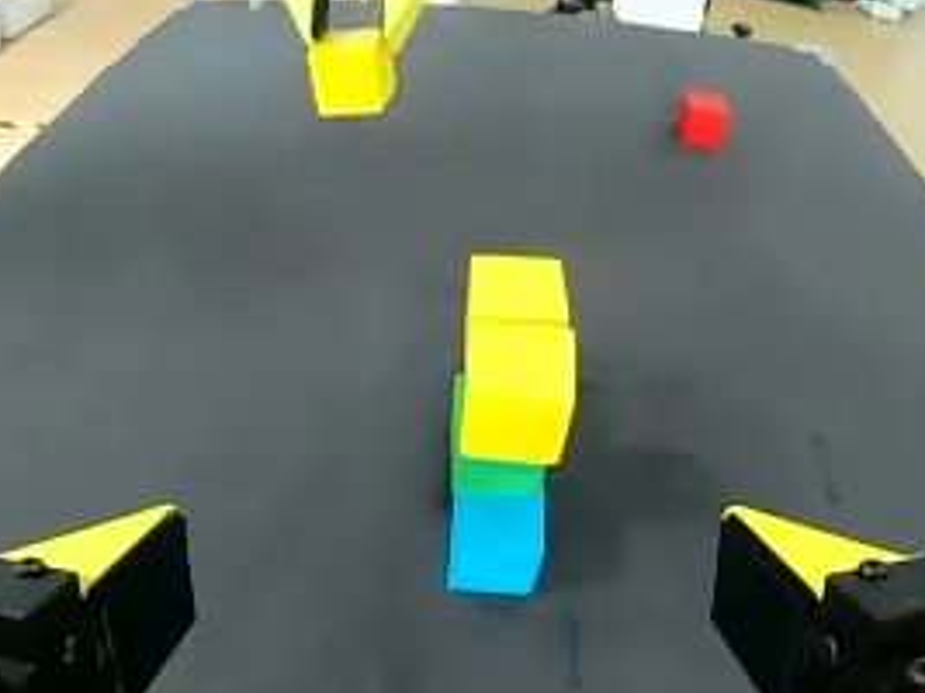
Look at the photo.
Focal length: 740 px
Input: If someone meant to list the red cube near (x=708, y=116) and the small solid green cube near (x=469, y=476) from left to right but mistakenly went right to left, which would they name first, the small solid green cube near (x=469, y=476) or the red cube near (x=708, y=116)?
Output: The red cube.
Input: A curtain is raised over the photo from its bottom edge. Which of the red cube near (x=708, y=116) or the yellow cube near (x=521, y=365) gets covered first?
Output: The yellow cube.
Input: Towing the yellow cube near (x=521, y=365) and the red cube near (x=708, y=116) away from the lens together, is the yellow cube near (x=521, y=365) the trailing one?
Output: Yes.
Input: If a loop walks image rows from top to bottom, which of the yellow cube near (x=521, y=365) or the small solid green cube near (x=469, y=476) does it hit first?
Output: The yellow cube.
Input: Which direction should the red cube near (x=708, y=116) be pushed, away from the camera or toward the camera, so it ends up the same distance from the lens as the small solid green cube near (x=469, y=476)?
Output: Toward the camera.
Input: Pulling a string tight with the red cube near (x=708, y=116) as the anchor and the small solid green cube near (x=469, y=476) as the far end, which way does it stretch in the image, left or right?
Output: Left.
